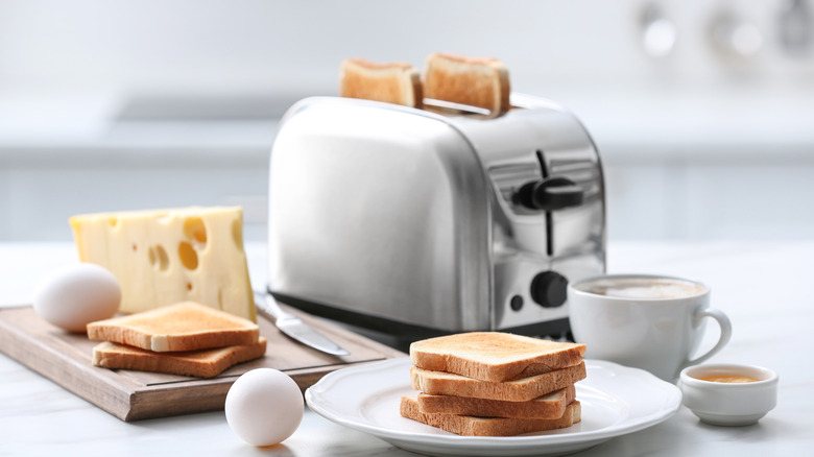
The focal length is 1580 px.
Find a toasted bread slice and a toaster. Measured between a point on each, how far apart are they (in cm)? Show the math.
Toasted bread slice: at (488, 423), depth ≈ 86.3 cm
Toaster: at (434, 216), depth ≈ 108.5 cm
Difference in the image plane ≈ 11.8 cm
Depth difference = 108.5 − 86.3 = 22.2 cm
Straight-line distance = √(difference in the image plane² + depth difference²) = √(11.8² + 22.2²) = 25.1 cm
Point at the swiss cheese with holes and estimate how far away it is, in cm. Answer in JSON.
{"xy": [170, 257], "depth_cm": 116.2}
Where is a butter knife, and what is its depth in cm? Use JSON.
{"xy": [296, 326], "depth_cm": 110.9}
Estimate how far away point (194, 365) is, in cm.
98.1
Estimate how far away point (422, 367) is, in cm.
90.1
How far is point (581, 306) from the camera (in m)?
1.016
